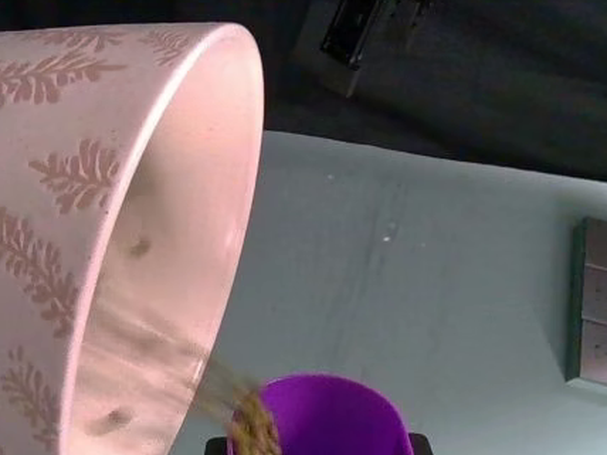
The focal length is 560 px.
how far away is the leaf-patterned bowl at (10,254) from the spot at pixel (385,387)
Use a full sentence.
Measured point to point, the spot at pixel (385,387) and the leaf-patterned bowl at (10,254) are 0.745 metres apart.
